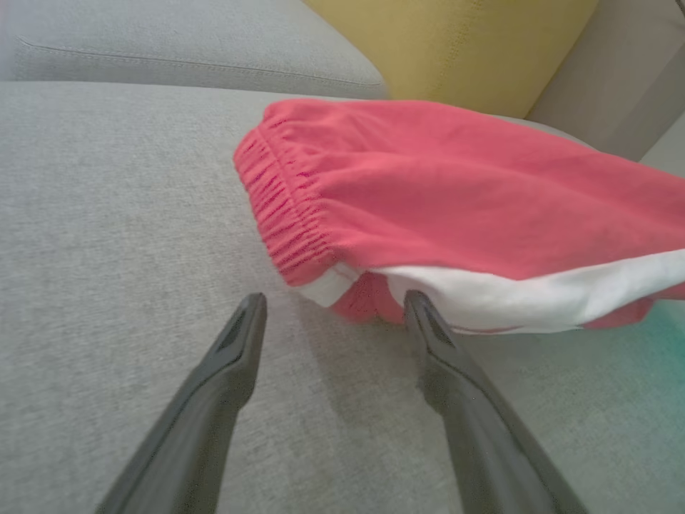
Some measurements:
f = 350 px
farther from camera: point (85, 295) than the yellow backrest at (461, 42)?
No.
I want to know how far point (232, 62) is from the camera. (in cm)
45.0 cm.
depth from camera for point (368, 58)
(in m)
0.669 m.
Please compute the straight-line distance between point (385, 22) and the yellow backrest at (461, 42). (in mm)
167 mm.
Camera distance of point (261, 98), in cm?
30.6 cm.
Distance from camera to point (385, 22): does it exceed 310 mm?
Yes.
